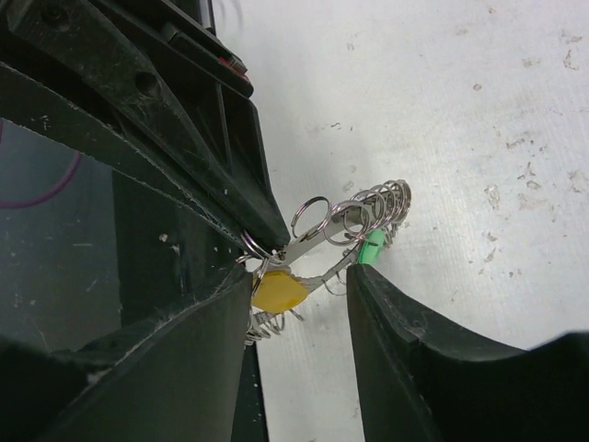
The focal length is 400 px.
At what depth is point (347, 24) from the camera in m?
0.397

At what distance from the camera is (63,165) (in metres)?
0.458

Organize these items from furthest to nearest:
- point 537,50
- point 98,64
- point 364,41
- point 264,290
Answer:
point 364,41, point 537,50, point 264,290, point 98,64

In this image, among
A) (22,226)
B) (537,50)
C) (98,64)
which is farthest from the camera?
(22,226)

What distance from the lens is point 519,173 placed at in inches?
12.87

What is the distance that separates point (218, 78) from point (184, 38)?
2.2cm

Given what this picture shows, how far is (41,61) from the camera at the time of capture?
142mm

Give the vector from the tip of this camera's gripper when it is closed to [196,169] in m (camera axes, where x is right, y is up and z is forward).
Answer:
(-0.038, 0.037, 0.004)

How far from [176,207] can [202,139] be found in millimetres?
267

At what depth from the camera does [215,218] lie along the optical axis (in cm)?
16.1

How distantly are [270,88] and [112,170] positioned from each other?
0.629ft

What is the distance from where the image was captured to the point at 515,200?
32.4cm

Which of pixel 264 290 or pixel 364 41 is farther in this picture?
pixel 364 41

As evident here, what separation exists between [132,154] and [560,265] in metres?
0.316

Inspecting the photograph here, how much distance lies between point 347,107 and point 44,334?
1.272ft

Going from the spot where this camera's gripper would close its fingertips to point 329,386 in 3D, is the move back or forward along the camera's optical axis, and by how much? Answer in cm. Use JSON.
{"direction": "forward", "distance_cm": 18.6}

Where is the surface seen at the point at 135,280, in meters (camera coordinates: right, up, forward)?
(-0.158, -0.059, 0.402)

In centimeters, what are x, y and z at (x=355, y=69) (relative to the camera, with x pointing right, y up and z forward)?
(6.0, 14.7, 38.5)

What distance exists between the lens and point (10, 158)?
0.481 meters

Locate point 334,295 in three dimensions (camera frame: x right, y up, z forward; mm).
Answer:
(35, -65, 349)

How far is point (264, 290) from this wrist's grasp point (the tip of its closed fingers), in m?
0.028

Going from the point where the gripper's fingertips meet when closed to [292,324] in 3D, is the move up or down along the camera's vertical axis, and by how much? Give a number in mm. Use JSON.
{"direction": "down", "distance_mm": 74}

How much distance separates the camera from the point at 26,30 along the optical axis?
0.127 meters

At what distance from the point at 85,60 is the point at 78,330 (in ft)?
1.161

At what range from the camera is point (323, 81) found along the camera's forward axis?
0.392 m

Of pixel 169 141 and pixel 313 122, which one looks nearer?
pixel 169 141

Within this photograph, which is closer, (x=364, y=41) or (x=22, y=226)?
(x=364, y=41)
